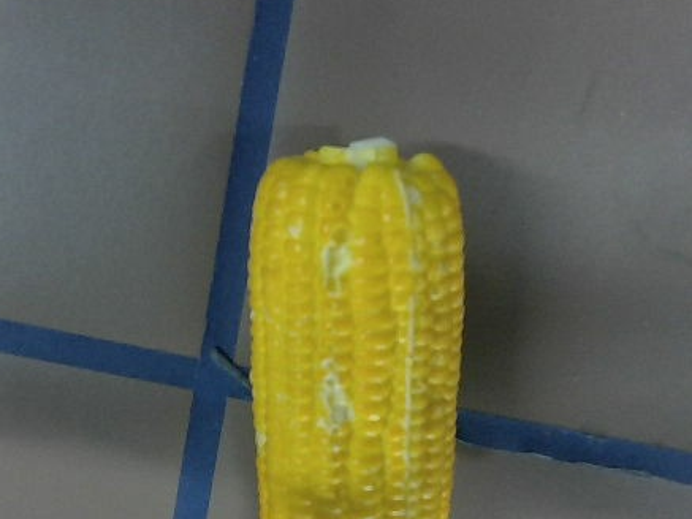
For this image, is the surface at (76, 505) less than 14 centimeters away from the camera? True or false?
false
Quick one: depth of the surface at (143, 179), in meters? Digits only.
0.204
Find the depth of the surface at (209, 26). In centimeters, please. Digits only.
19.8
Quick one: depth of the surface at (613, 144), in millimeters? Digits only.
202
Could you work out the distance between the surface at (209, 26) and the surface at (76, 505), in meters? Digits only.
0.147
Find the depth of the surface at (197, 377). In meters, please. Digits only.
0.212
